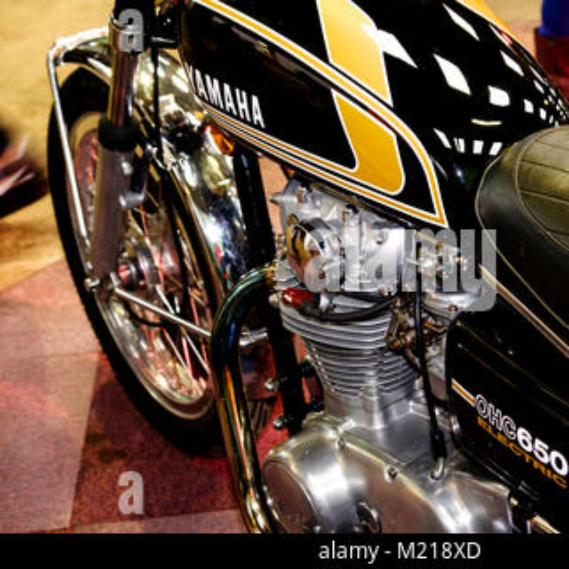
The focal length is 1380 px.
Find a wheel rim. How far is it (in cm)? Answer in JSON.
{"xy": [159, 287], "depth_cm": 231.6}
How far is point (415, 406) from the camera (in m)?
1.828
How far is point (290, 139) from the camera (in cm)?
170.4
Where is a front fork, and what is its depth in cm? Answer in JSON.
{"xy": [118, 148], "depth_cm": 205.3}
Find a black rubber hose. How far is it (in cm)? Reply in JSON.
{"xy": [424, 370], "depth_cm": 168.9}
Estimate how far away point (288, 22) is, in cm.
166.3
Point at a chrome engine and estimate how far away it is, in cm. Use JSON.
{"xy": [367, 388], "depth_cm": 180.2}
